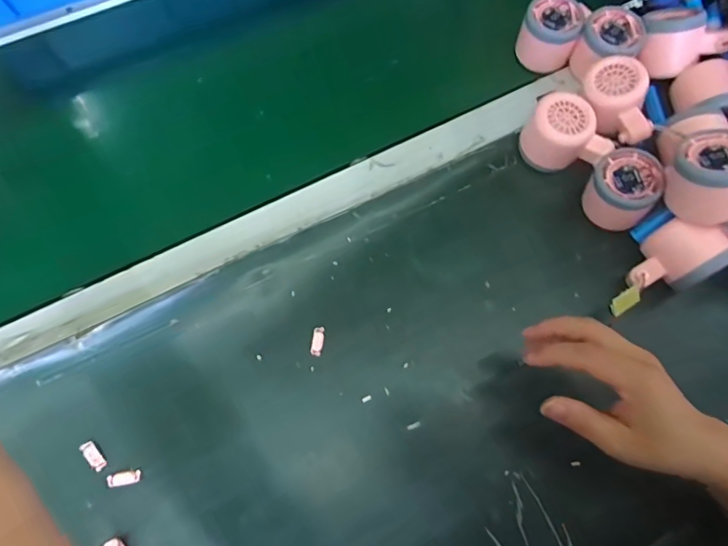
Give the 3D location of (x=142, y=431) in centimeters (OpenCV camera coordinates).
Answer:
(-17.5, 12.6, 38.9)

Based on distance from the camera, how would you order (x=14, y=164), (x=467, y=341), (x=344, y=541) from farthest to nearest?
(x=14, y=164), (x=467, y=341), (x=344, y=541)

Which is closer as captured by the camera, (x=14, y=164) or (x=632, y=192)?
(x=632, y=192)

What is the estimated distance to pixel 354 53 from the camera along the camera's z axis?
2.769ft

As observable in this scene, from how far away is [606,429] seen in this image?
0.906 ft

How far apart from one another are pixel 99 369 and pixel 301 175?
67.0 centimetres

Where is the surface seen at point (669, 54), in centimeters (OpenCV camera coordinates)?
(30.4, -21.7, 43.9)

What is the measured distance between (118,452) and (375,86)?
736 mm

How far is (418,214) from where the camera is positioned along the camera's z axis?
43.4 centimetres

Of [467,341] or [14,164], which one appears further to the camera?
[14,164]

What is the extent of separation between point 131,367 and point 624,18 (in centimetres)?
55.3

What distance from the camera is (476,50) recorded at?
784mm

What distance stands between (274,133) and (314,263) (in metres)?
0.563

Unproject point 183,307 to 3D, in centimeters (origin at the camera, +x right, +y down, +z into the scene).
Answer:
(-15.1, 2.9, 41.0)

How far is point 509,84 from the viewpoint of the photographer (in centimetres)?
79.6

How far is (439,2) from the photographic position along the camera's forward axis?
0.746m

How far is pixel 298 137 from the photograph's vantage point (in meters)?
0.928

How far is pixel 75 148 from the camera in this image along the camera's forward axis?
2.202 ft

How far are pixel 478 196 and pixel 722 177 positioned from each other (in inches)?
7.67

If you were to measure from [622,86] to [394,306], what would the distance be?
288 millimetres

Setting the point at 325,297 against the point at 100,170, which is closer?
the point at 325,297

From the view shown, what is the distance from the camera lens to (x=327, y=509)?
1.191 ft

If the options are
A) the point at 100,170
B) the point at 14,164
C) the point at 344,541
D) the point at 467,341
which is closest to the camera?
the point at 344,541
